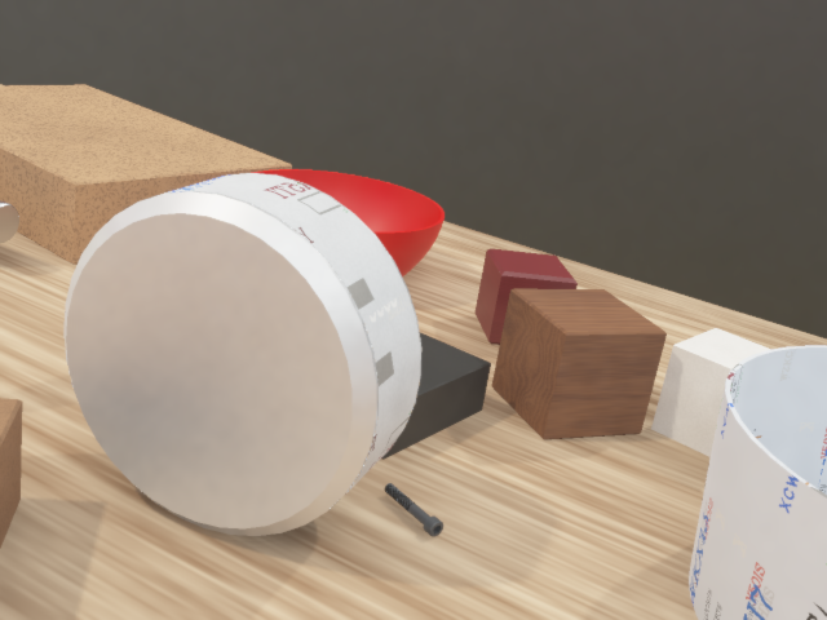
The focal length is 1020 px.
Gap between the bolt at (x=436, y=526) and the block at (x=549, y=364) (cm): 6.5 centimeters
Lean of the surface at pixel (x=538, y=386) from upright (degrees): 0 degrees
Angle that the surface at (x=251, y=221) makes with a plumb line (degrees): 44 degrees
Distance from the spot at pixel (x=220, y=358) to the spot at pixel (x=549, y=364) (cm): 12.5 centimeters
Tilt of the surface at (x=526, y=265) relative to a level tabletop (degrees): 0 degrees
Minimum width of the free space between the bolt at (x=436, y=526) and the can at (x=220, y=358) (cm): 1.6 centimeters
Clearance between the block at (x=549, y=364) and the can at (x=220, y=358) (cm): 7.6 centimeters
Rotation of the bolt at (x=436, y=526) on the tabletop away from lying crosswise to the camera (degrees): 53 degrees
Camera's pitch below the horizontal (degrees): 21 degrees
